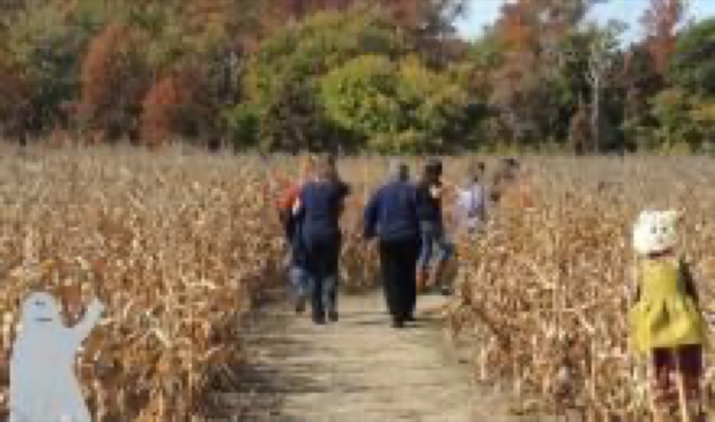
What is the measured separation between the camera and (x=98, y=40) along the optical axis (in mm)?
48375

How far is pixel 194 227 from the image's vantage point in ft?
43.9

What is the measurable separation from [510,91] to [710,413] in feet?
145

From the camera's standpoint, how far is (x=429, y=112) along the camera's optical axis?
44.2m

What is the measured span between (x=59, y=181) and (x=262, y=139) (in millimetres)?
26961

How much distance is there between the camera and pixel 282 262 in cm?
1764

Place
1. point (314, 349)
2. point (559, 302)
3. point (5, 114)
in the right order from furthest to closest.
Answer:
point (5, 114), point (314, 349), point (559, 302)

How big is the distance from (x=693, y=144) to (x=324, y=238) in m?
39.6

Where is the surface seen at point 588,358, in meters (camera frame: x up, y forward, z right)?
(-0.93, 9.08, 1.46)

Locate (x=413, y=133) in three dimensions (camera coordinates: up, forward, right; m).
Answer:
(2.38, 44.00, 1.71)

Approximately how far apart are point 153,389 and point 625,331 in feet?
9.21

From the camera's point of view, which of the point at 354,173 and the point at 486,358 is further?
the point at 354,173

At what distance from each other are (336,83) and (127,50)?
7698 mm

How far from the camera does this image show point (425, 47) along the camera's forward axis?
62.1m

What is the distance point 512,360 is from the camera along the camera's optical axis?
34.9 feet

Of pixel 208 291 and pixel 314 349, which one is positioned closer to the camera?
pixel 208 291

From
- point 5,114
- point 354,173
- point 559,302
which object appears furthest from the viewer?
point 5,114

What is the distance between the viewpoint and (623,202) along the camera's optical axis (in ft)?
52.8

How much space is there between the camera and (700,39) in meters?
55.8

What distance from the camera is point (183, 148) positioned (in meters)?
26.2

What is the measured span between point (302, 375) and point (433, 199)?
4.83 m

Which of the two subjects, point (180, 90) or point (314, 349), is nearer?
point (314, 349)

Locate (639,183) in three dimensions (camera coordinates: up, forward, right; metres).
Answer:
(0.40, 20.55, 4.05)
